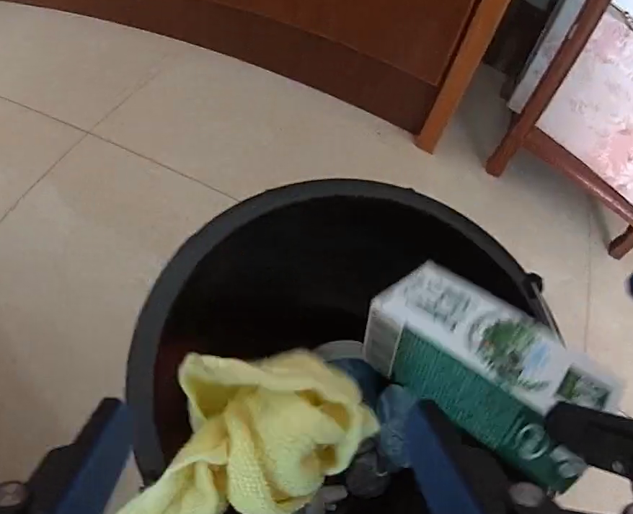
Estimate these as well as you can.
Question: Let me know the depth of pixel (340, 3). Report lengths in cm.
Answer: roughly 55.0 centimeters

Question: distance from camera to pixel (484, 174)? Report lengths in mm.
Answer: roughly 683 millimeters

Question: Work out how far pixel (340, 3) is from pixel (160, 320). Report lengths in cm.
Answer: roughly 53.7 centimeters

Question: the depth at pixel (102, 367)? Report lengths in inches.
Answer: roughly 15.8 inches

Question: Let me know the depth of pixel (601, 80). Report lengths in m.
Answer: roughly 0.506 meters

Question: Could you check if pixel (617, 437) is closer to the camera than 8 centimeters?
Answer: no

